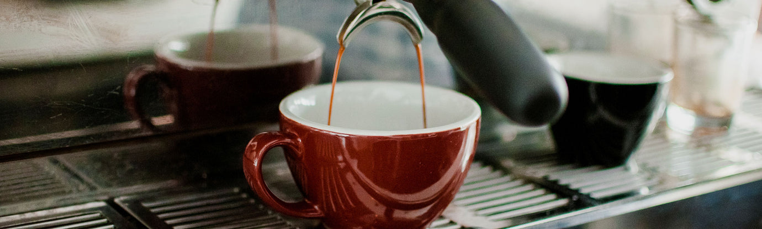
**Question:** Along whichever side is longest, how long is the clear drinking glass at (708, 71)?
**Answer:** approx. 0.076 m

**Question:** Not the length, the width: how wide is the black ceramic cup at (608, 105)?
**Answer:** approx. 0.072 m

